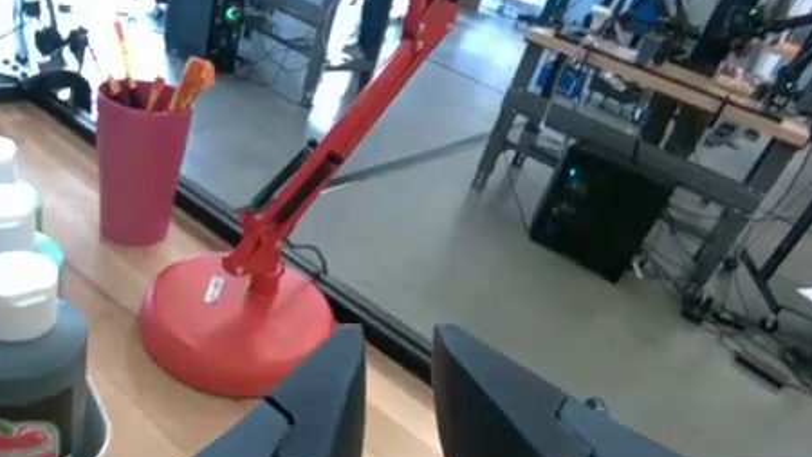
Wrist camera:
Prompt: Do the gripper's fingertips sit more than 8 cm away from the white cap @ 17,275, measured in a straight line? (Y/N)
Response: Y

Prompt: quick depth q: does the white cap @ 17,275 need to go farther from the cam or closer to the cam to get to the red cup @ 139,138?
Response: farther

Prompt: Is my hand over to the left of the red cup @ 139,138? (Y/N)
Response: N

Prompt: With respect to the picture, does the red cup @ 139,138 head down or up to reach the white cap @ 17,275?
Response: down

